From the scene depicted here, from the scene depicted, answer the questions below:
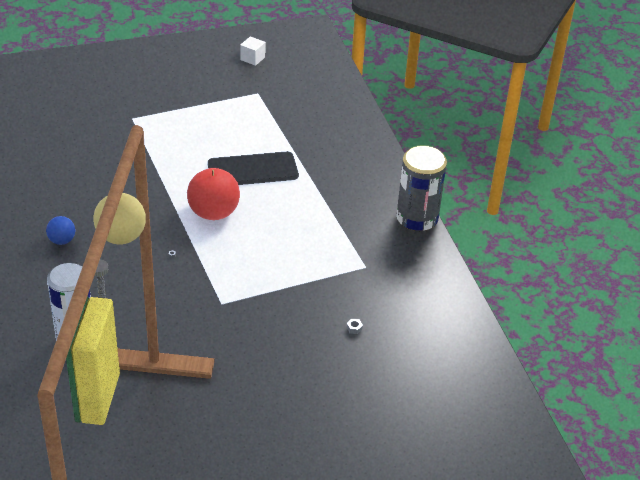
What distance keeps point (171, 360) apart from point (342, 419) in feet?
0.811

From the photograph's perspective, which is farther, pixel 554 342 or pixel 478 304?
pixel 554 342

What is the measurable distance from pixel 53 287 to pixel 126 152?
30.9cm

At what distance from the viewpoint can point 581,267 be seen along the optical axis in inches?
108.70

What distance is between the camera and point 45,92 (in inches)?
82.69

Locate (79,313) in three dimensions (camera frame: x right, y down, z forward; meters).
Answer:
(-0.230, 0.070, 1.156)

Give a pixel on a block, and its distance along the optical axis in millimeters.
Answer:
(252, 51), 2173 millimeters

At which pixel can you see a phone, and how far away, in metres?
[258,167], 1.958 metres

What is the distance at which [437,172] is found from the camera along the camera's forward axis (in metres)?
1.796

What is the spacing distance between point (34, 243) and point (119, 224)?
0.558m

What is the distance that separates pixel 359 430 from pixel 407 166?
43.0cm

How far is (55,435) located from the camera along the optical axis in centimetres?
111.4

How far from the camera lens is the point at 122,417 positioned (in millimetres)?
1578

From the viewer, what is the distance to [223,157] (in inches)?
77.68

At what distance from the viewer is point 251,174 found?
76.53 inches

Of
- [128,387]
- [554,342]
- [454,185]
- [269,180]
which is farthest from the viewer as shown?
[454,185]

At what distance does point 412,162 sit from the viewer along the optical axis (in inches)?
71.03

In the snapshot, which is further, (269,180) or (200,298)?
(269,180)

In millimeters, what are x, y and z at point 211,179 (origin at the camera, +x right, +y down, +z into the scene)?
(-164, -92, 1827)
